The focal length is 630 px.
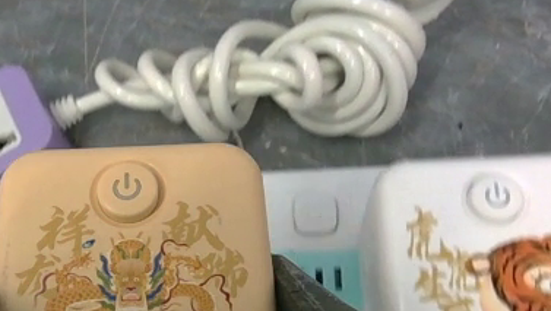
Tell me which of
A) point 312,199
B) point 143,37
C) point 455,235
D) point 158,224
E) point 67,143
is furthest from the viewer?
point 143,37

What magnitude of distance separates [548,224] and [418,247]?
3.1 cm

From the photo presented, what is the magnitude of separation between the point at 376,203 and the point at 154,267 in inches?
2.99

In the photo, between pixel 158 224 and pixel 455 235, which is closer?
pixel 158 224

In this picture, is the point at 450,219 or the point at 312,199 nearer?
the point at 450,219

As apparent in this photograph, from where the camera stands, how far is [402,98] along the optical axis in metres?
0.25

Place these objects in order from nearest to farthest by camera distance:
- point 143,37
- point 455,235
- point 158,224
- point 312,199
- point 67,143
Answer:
point 158,224 → point 455,235 → point 312,199 → point 67,143 → point 143,37

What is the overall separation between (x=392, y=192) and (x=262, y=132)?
4.53 inches

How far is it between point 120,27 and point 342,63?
0.12 metres

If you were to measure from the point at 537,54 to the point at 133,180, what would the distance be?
0.716 ft

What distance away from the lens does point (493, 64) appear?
0.954 ft

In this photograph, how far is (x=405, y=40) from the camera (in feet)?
0.83

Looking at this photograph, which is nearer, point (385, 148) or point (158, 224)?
point (158, 224)

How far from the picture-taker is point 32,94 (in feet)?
0.85

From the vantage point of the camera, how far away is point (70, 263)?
116 mm

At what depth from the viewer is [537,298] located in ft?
0.53

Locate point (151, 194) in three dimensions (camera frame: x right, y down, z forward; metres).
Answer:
(-0.025, 0.008, 0.124)

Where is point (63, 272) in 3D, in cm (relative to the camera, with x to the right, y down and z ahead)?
(-4.1, 2.2, 11.5)

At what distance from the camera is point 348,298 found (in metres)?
0.22

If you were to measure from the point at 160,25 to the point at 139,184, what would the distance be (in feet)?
0.65

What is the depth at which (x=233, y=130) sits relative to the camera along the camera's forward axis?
0.27 meters

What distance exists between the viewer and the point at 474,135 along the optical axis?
0.28 metres

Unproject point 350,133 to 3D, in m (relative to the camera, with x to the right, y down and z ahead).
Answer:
(0.028, -0.009, 0.270)
